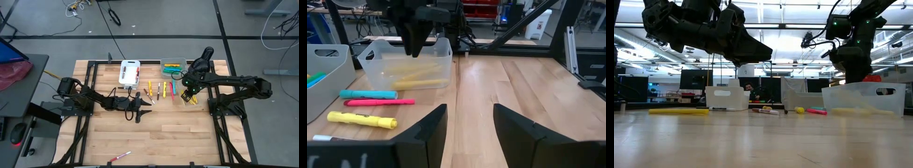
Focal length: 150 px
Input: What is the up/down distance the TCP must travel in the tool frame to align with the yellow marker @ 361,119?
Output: Nudge it 3.4 inches down.
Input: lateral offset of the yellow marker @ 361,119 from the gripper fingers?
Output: That's 6.9 inches to the left.
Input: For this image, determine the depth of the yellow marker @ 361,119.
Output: The depth is 10.1 inches.
